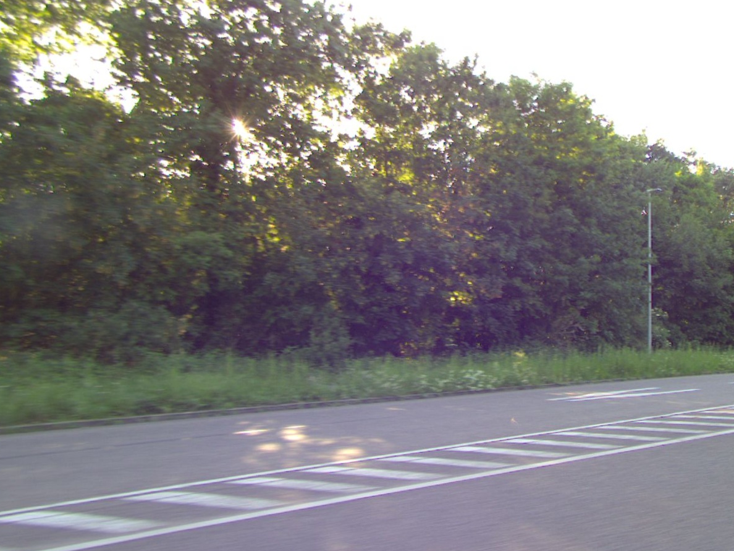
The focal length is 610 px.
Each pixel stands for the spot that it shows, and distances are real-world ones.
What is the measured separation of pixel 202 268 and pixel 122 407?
36.5 feet

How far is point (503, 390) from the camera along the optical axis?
600 inches

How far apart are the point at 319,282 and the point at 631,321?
55.0 feet

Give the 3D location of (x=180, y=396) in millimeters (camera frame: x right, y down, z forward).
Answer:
(-3728, 2347, 12573)

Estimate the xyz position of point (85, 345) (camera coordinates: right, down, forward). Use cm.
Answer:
(-758, 185, 1731)

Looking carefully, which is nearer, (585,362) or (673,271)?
(585,362)

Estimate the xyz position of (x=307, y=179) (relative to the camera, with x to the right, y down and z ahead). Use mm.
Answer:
(-2125, -3391, 23224)

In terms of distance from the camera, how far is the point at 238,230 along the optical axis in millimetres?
20691

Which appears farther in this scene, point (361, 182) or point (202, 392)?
point (361, 182)

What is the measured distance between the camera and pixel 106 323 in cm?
1762

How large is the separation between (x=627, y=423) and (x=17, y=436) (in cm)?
905

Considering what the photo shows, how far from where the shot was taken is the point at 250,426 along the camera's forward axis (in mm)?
9542

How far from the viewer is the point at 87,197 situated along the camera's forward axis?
1849 centimetres

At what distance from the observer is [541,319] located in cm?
2821

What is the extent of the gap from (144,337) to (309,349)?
503 centimetres

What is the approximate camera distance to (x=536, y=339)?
2646cm

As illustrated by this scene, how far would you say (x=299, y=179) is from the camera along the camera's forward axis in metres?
22.8

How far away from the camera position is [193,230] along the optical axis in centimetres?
1859

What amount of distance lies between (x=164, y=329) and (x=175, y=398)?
634 centimetres

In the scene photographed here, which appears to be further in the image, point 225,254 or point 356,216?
point 356,216

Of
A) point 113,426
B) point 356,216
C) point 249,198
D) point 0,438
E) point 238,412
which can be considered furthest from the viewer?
point 356,216

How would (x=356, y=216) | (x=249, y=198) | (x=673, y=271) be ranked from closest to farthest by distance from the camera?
(x=249, y=198) < (x=356, y=216) < (x=673, y=271)

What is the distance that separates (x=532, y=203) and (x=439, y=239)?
21.8ft
